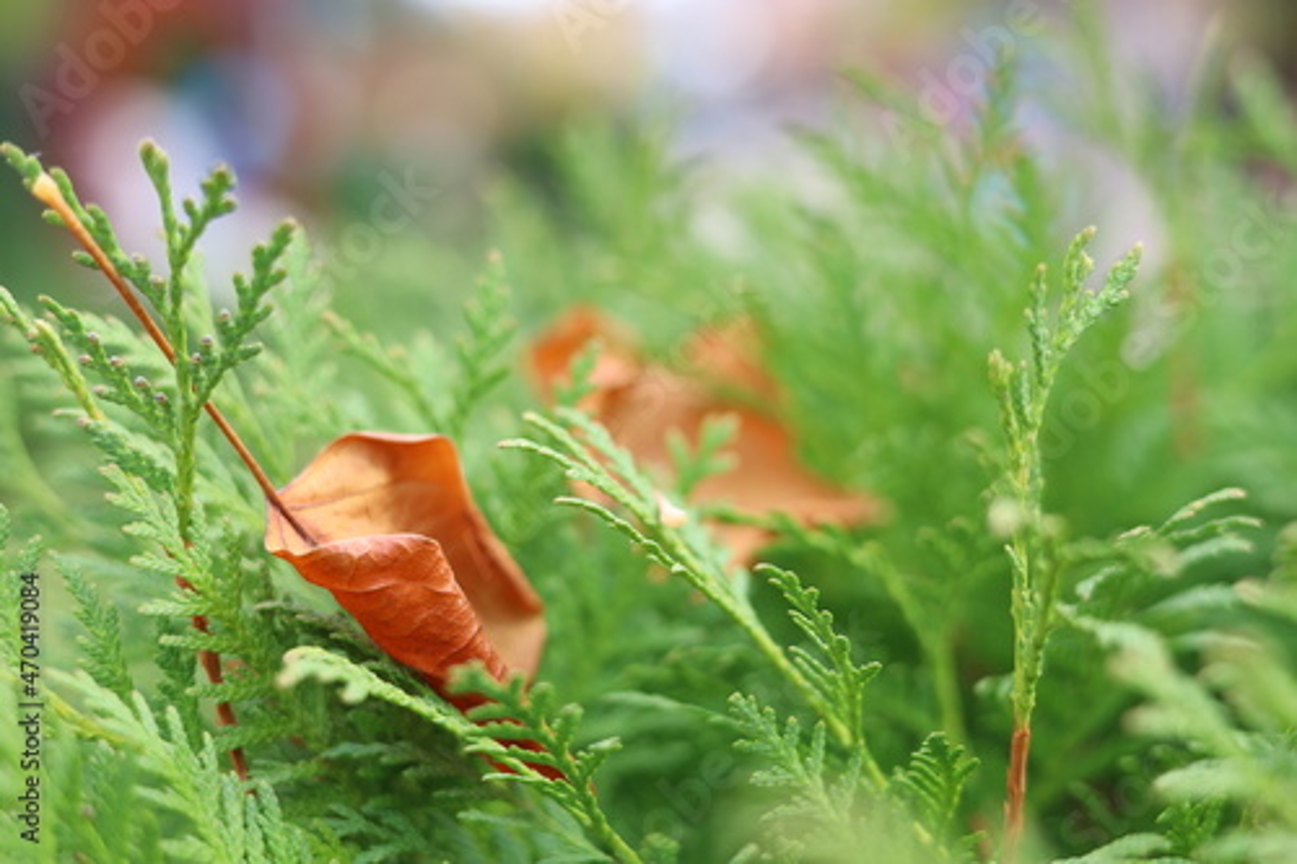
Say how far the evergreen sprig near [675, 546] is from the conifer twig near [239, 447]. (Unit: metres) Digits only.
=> 0.066
